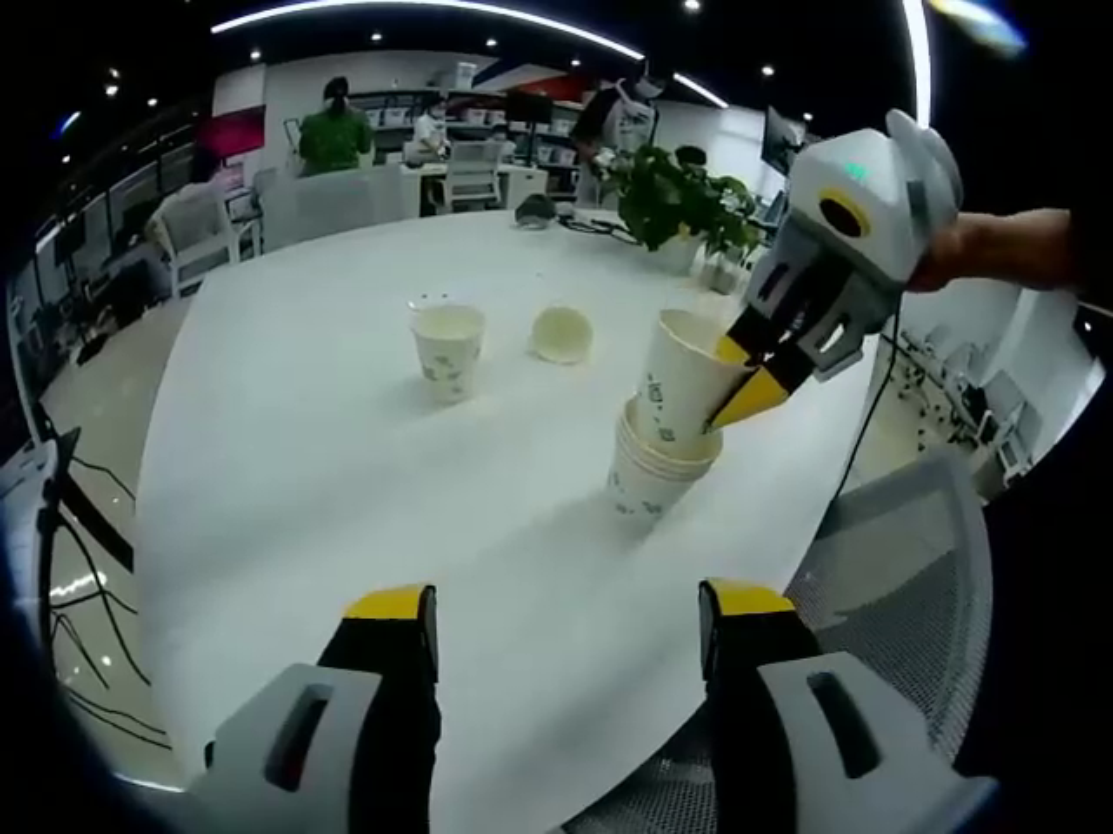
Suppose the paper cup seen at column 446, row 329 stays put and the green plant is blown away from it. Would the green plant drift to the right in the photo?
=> yes
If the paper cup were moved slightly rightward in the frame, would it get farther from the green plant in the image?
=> no
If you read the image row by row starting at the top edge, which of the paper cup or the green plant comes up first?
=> the green plant
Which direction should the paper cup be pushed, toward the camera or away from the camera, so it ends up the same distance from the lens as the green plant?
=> away from the camera
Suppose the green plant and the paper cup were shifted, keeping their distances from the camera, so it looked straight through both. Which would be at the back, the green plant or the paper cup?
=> the green plant
